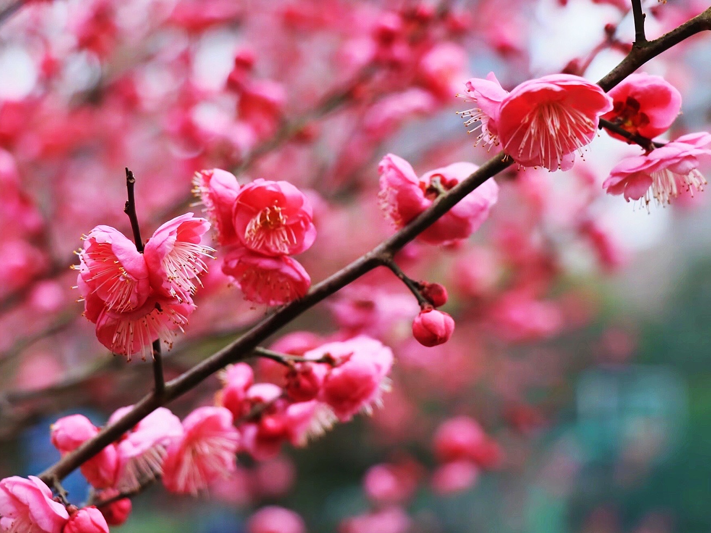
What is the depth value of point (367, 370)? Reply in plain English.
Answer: From the viewpoint of this photo, point (367, 370) is 0.262 metres away.
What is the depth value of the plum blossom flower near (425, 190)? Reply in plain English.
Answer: From the viewpoint of this photo, the plum blossom flower near (425, 190) is 0.253 metres away.
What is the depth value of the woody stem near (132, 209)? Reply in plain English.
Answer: From the viewpoint of this photo, the woody stem near (132, 209) is 0.212 metres away.
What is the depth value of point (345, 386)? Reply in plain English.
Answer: From the viewpoint of this photo, point (345, 386) is 0.261 metres away.
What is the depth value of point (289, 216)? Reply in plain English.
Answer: From the viewpoint of this photo, point (289, 216) is 0.237 metres away.
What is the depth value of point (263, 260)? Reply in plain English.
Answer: From the viewpoint of this photo, point (263, 260) is 0.235 metres away.
